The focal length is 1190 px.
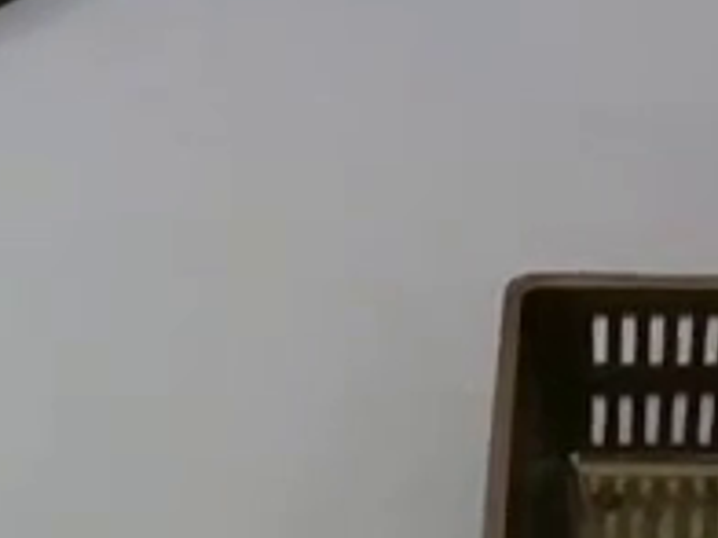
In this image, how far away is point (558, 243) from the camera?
0.38 metres

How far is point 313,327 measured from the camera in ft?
1.17

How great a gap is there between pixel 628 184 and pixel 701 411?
127 mm

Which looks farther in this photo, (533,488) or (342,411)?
(342,411)

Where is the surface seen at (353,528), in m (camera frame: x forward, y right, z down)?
(0.298, -0.001, 0.064)

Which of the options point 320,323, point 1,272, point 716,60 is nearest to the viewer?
point 320,323

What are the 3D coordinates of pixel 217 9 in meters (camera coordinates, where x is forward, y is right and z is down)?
(0.517, -0.053, -0.104)

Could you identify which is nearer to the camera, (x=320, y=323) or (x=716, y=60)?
(x=320, y=323)

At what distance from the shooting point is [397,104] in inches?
17.72

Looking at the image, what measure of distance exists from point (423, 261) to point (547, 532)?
13.0 cm

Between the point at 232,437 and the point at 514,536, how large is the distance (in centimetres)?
11.4

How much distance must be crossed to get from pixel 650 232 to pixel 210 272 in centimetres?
13.7

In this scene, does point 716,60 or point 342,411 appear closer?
point 342,411

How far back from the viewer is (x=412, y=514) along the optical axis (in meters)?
0.30

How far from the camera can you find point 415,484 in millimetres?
306

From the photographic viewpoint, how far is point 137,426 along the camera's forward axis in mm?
335

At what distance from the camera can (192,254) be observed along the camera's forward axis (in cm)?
39.1

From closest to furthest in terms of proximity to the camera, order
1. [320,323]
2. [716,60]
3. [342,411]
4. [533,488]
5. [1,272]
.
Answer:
[533,488] → [342,411] → [320,323] → [1,272] → [716,60]

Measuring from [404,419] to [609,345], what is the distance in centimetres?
6.8

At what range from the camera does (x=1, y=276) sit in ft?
1.28

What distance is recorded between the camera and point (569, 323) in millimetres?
279

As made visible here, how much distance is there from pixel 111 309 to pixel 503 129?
0.484 ft

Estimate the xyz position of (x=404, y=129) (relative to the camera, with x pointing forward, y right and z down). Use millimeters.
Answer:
(436, 18, -49)
